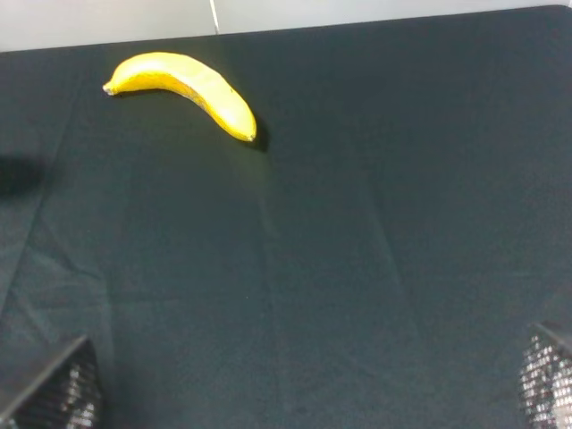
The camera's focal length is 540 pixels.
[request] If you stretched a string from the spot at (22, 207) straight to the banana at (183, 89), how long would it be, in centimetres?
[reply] Around 18.6 centimetres
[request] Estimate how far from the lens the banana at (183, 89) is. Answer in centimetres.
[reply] Around 53.7 centimetres
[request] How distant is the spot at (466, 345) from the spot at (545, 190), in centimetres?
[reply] Around 16.8 centimetres
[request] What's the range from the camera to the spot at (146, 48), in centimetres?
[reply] Around 64.0 centimetres
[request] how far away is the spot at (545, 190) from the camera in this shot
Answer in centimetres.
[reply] Around 45.5 centimetres
